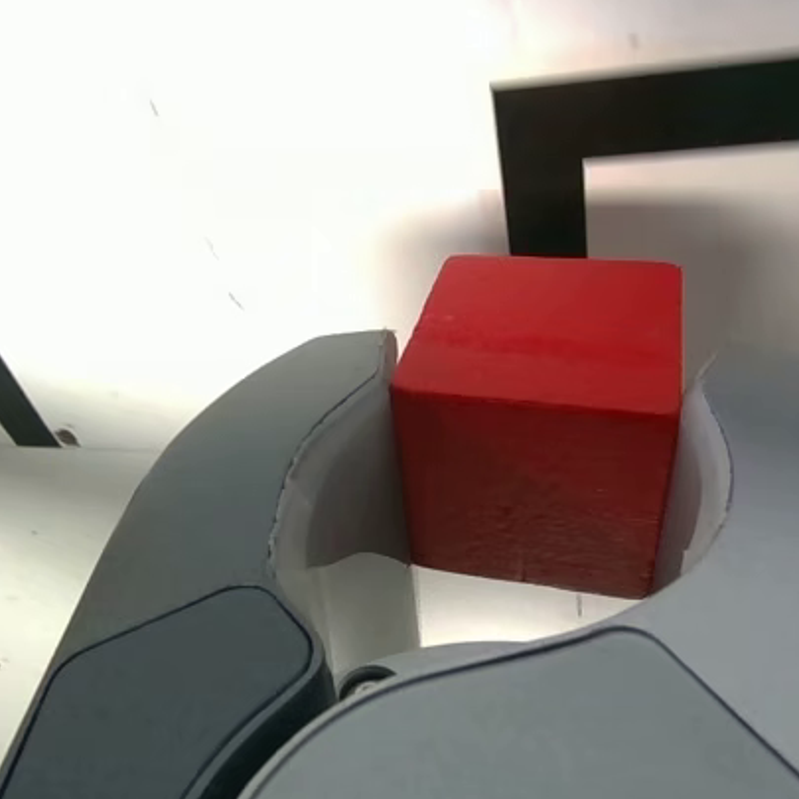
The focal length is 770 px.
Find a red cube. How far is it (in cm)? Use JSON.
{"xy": [535, 389], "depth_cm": 10.5}
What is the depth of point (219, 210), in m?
0.20
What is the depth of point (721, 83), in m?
0.15
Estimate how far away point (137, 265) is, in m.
0.21
